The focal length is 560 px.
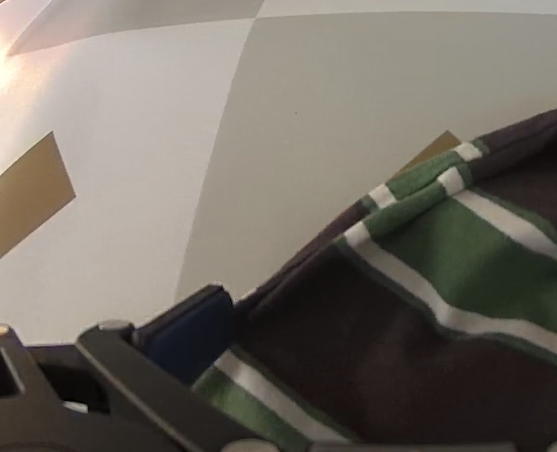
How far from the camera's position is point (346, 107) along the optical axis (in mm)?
202

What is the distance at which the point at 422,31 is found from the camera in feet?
0.69

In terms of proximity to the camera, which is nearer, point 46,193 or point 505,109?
point 505,109

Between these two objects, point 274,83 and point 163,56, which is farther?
point 163,56

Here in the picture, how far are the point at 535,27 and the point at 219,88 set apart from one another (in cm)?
13.4

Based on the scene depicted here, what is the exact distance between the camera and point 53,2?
1.077 ft

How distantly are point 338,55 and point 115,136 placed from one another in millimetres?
99

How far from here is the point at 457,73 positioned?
19.7cm

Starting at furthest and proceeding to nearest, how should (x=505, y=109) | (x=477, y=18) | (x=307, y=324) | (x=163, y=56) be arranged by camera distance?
1. (x=163, y=56)
2. (x=477, y=18)
3. (x=505, y=109)
4. (x=307, y=324)

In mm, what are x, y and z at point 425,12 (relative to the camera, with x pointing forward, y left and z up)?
(218, -61, 91)

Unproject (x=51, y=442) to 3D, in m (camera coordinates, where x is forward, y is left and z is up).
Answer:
(0.068, 0.033, -0.030)

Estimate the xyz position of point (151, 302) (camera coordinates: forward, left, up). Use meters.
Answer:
(0.182, 0.043, -0.026)

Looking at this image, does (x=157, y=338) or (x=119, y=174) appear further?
(x=119, y=174)

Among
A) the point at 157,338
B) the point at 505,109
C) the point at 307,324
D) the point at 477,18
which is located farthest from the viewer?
the point at 477,18

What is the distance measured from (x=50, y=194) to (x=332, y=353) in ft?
0.47

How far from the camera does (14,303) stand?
0.20m

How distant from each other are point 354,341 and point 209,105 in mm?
121

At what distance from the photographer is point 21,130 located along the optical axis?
24.6 cm

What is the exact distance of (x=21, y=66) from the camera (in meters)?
0.28

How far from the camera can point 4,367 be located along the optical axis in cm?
9.4

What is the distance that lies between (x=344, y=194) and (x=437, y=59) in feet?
0.23

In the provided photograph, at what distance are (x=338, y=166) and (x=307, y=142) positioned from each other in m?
0.02

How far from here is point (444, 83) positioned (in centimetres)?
19.6
